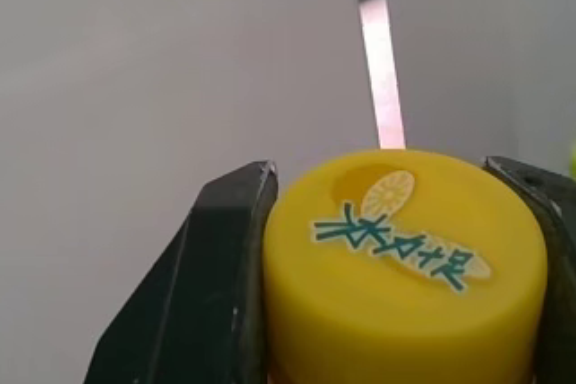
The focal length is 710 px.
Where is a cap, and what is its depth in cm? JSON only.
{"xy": [402, 261], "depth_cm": 7.2}
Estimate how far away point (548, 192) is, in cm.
8.2
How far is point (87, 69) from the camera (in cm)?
65.1
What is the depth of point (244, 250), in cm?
7.1
